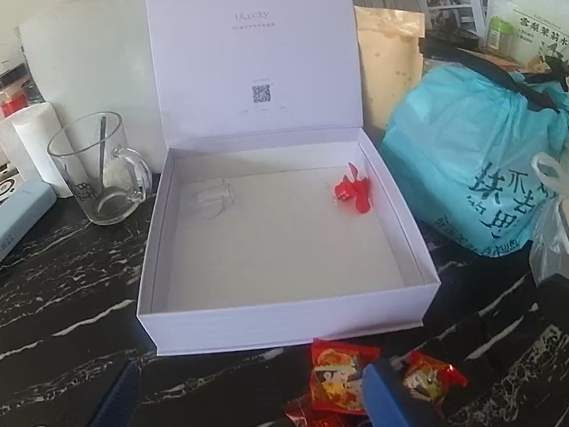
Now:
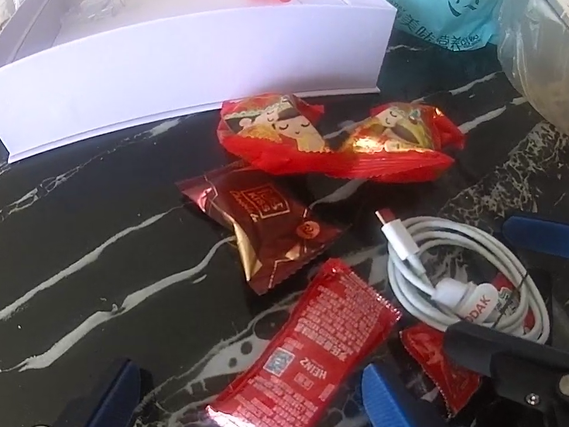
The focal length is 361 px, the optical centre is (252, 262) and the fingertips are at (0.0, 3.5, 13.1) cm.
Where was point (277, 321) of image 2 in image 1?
out of view
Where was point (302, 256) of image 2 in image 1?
out of view
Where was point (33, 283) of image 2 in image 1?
out of view
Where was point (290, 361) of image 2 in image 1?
out of view
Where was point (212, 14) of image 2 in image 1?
[310, 303]
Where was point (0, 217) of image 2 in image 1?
[156, 398]
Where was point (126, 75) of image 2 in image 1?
[251, 328]
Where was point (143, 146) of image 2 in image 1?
[259, 368]
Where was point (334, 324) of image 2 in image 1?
out of view
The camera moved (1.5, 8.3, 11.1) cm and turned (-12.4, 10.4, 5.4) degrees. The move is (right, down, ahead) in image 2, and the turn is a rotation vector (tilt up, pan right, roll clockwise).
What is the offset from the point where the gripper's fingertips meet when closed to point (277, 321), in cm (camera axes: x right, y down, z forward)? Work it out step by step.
Match in image 1: out of view, so can't triangulate
Depth ≈ 13.1 cm
Right of the camera = (x - centre x) · depth / focal length = (277 - 252) · 13.1 / 361 = 0.9 cm
Down from the camera = (y - centre y) · depth / focal length = (321 - 262) · 13.1 / 361 = 2.1 cm
From the fingertips = (right, down, depth) - fingertips = (0.9, 2.1, 13.1) - (0.0, 3.5, 13.1) = (0.9, -1.4, 0.0) cm
Between the fingers? maybe
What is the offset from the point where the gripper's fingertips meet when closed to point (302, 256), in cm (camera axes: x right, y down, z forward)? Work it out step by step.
Match in image 1: out of view, so can't triangulate
Depth ≈ 12.4 cm
Right of the camera = (x - centre x) · depth / focal length = (302 - 252) · 12.4 / 361 = 1.7 cm
Down from the camera = (y - centre y) · depth / focal length = (256 - 262) · 12.4 / 361 = -0.2 cm
From the fingertips = (right, down, depth) - fingertips = (1.7, -0.2, 12.4) - (0.0, 3.5, 13.1) = (1.7, -3.7, -0.7) cm
Between the fingers? no
